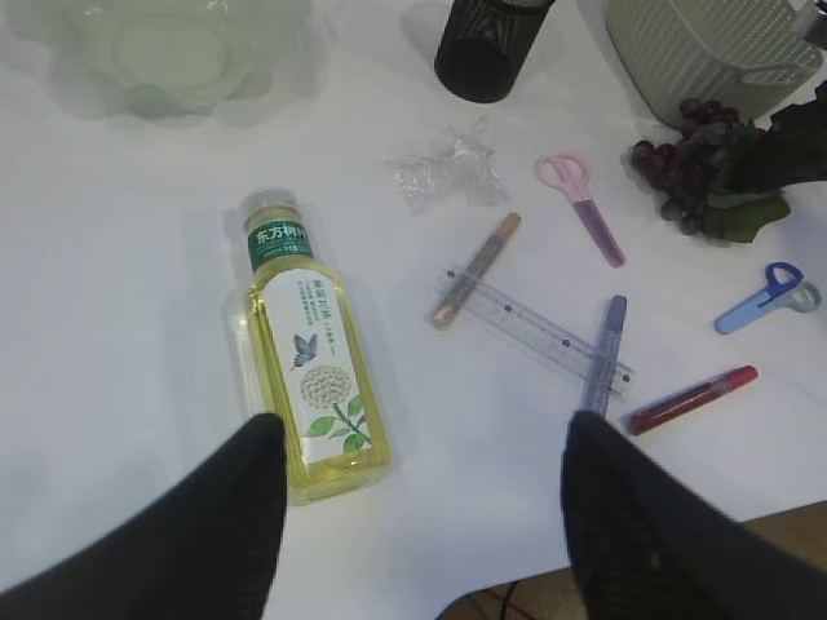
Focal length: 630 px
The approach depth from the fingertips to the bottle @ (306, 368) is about 21.9 cm.
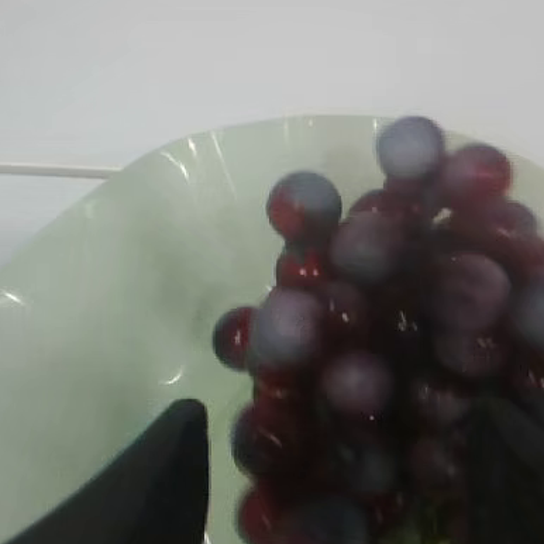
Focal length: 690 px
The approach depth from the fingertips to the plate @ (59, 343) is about 7.4 cm.
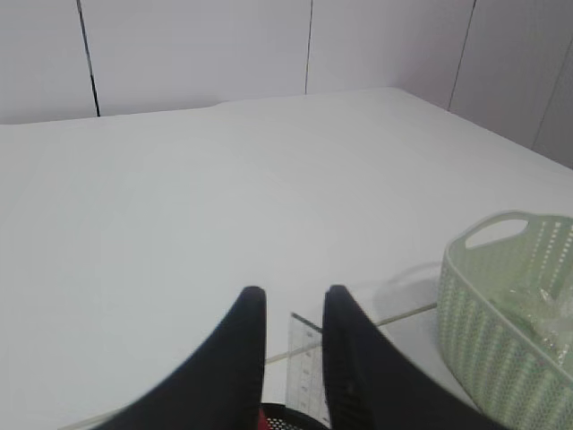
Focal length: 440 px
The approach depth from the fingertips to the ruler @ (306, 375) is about 3.7 cm.
